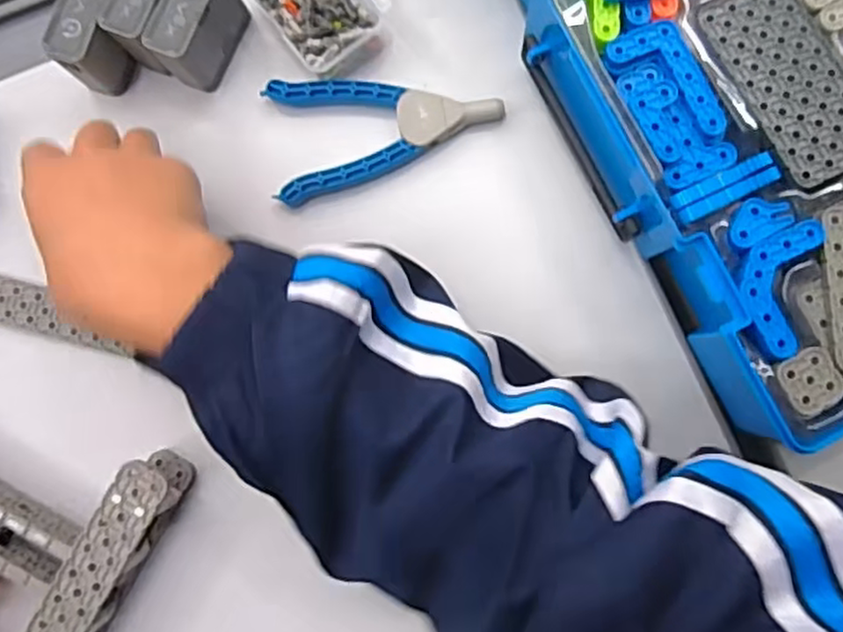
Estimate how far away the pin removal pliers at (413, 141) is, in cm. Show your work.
Edge pixels: (265, 98), (500, 100)
True size across the view ≈ 13.3 cm
Apparent size = sqrt((500 - 265)^2 + (100 - 98)^2) = 235 px
Focal length ≈ 700 px
Distance from the camera = focal length * true size / apparent size = 700 * 13.3 / 235 = 39.6 cm
